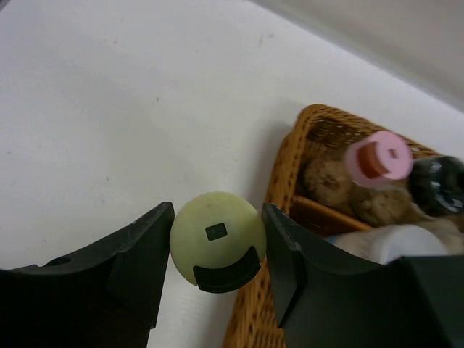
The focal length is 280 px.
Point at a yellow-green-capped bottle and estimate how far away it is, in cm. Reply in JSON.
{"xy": [216, 232], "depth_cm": 12.9}
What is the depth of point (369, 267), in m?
0.064
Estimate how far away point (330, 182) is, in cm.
31.5
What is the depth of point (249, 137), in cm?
35.7
